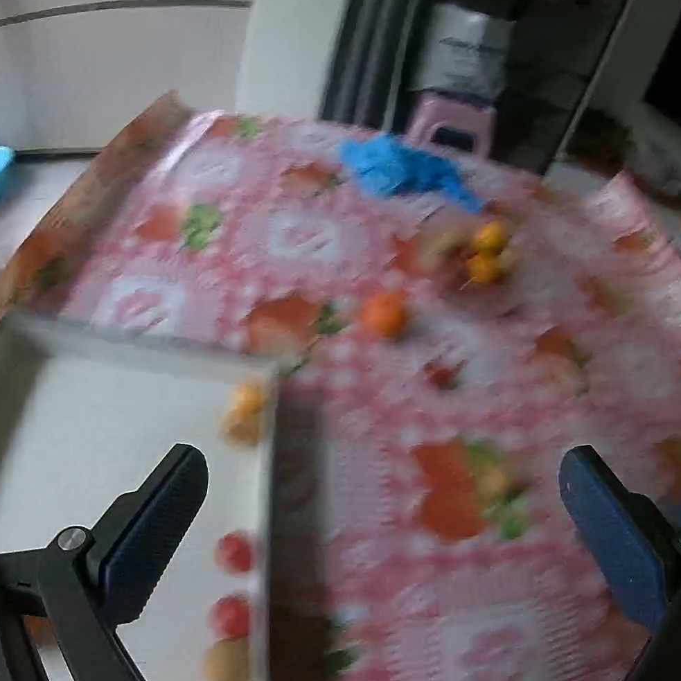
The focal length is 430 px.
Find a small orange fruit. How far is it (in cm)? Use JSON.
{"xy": [384, 315], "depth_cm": 33.6}
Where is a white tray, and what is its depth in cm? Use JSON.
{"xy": [68, 412], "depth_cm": 22.6}
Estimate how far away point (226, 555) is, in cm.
19.4
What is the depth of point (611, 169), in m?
2.00
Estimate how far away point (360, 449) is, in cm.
28.1
